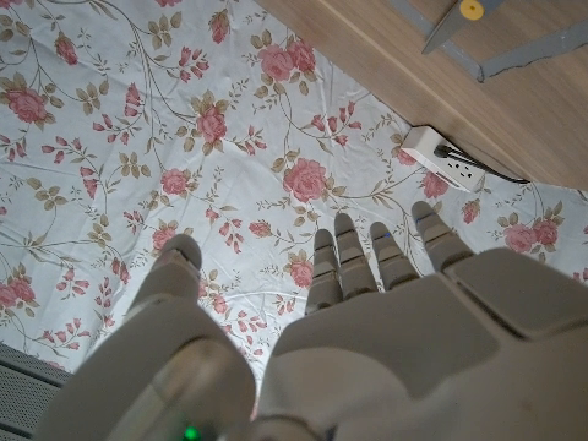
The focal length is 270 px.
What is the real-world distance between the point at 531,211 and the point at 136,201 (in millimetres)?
802

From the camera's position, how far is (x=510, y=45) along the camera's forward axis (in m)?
0.199

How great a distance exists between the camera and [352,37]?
1.181 feet

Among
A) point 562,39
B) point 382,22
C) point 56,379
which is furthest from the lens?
point 56,379

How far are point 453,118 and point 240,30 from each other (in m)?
0.384

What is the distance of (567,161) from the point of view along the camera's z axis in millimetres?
280

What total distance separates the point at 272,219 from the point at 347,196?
0.160 metres

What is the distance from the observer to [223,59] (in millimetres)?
507

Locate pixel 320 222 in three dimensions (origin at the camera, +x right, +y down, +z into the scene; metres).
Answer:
(0.057, 0.004, 0.563)

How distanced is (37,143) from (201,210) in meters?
0.320

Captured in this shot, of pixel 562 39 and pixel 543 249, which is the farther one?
pixel 543 249

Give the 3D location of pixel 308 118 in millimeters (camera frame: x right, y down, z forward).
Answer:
(29, -179, 522)

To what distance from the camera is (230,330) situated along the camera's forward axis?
631mm

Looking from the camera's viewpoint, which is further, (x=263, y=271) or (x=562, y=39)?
(x=263, y=271)

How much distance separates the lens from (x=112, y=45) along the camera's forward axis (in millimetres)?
524

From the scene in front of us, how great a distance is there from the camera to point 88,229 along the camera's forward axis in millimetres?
612

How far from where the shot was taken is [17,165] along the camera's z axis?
1.892 ft

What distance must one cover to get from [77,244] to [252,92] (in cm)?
47.3

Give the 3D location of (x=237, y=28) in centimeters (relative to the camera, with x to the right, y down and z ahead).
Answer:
(-9.7, -30.8, 49.5)

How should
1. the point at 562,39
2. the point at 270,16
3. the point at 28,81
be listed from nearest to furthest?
the point at 562,39 < the point at 270,16 < the point at 28,81

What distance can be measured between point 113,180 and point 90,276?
0.691ft

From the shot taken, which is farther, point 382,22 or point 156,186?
point 156,186

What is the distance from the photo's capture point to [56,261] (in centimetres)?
62.5
